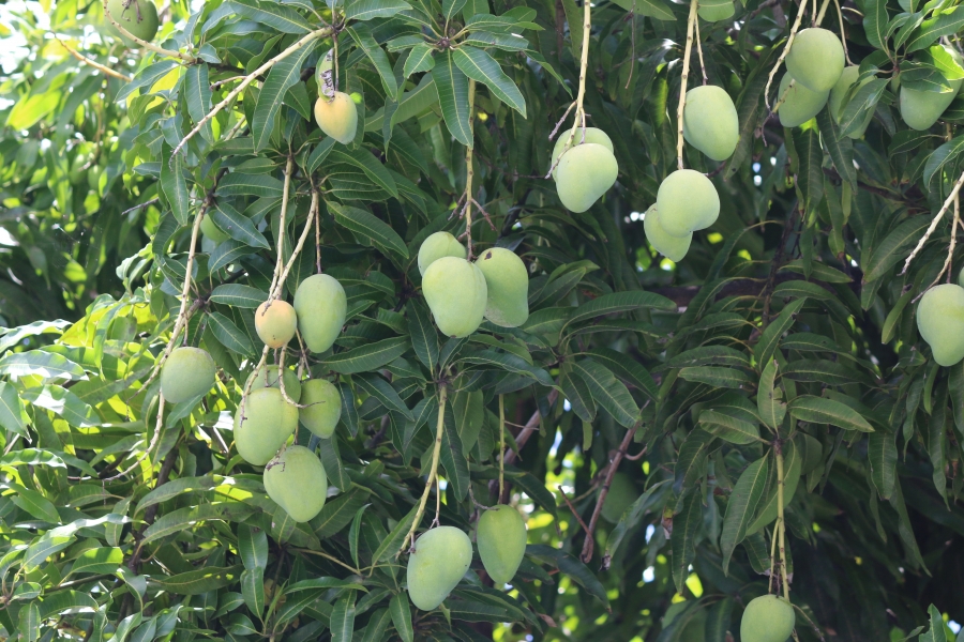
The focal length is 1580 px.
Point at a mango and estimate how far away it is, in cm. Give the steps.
Location: (437, 565)
Edge pixels: (418, 607), (455, 528)
Size in the image = sqrt((455 - 418)^2 + (607 - 528)^2) = 87 px
Actual size ≈ 10.5 cm
Distance from the camera = focal length * actual size / size in the image = 1580 * 10.5 / 87 = 190.7 cm
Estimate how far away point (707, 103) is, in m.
1.866
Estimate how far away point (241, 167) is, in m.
2.140
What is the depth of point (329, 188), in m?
2.161
